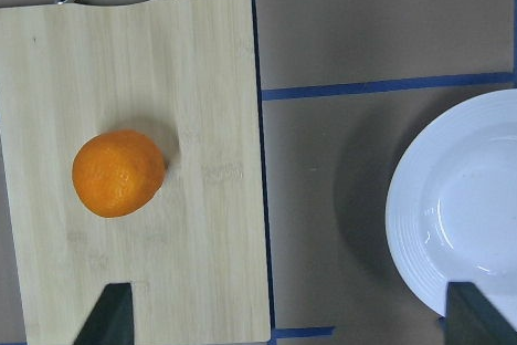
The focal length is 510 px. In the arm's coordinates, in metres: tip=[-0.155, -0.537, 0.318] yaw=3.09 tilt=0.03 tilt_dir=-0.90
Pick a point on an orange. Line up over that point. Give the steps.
Orange: at (117, 167)
Going straight down, the gripper lands at: (267, 141)
Gap right in the picture ≈ -0.124 m
Gap up in the picture ≈ -0.008 m
Picture right, in the arm's axes = (cos(yaw), sin(yaw)) = (cos(3.09), sin(3.09)) = (-0.999, 0.052)
Picture up, in the arm's axes = (-sin(yaw), cos(yaw)) = (-0.052, -0.999)
Move = gap right × picture right + gap up × picture up = -0.124 × (-0.999, 0.052) + (-0.008) × (-0.052, -0.999) = (0.124, 0.002) m
New position = tip + move = (-0.155, -0.537) + (0.124, 0.002) = (-0.031, -0.535) m
Distance to move = √(0.124² + 0.002²) = 0.124 m
Already lined up (within 0.02 m)? 0.124 ≥ 0.02, so no
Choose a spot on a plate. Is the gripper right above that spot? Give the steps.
Plate: at (491, 202)
Going straight down, the gripper lands at: (267, 141)
Gap right in the picture ≈ 0.208 m
Gap up in the picture ≈ -0.061 m
Picture right, in the arm's axes = (cos(yaw), sin(yaw)) = (cos(3.09), sin(3.09)) = (-0.999, 0.052)
Picture up, in the arm's axes = (-sin(yaw), cos(yaw)) = (-0.052, -0.999)
Move = gap right × picture right + gap up × picture up = 0.208 × (-0.999, 0.052) + (-0.061) × (-0.052, -0.999) = (-0.205, 0.072) m
New position = tip + move = (-0.155, -0.537) + (-0.205, 0.072) = (-0.360, -0.465) m
Distance to move = √((-0.205)² + 0.072²) = 0.217 m
Lined up (within 0.02 m)? 0.217 ≥ 0.02, so no
